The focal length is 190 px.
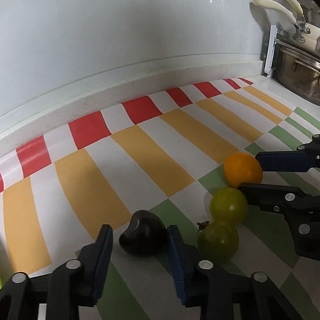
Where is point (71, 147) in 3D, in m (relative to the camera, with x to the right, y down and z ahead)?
(-0.101, -0.017, 0.197)

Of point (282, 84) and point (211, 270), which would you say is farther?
point (282, 84)

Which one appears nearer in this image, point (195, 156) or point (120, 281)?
point (120, 281)

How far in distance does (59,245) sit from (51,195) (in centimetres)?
5.3

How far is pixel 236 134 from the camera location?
0.716ft

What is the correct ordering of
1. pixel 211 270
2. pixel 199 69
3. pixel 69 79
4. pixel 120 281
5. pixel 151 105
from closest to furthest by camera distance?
pixel 211 270, pixel 120 281, pixel 69 79, pixel 151 105, pixel 199 69

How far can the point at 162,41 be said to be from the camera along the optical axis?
0.24 metres

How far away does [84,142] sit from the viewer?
0.20 m

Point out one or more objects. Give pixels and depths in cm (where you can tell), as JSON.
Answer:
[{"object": "orange", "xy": [243, 169], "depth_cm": 14.0}, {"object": "dark plum", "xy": [143, 236], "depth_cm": 10.2}, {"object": "steel pot", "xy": [303, 77]}]

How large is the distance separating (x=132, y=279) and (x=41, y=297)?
0.06 m

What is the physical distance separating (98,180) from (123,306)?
4.27 inches

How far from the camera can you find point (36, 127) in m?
0.18

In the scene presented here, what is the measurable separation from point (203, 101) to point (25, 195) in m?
0.27

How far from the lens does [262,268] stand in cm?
10.3

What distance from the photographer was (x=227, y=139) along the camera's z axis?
0.21 meters

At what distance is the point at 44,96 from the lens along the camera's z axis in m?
0.18

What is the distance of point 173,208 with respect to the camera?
142 mm

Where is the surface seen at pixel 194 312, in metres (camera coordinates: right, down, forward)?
(0.025, 0.091, 0.084)
